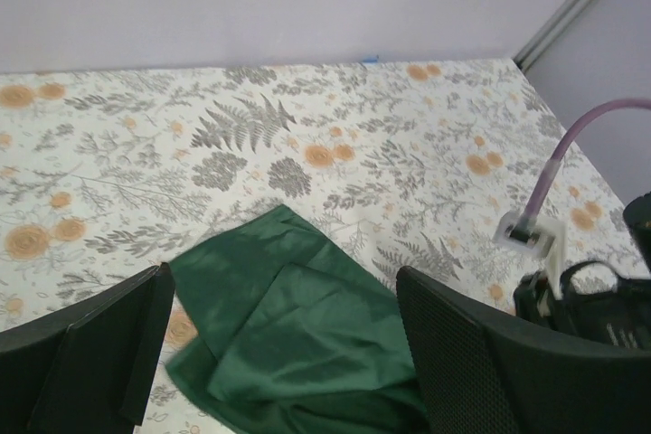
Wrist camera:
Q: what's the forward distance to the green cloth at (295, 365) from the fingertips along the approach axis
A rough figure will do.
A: That'd be 2in.
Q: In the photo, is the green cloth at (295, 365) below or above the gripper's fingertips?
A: The green cloth at (295, 365) appears below the gripper's fingertips in the photo.
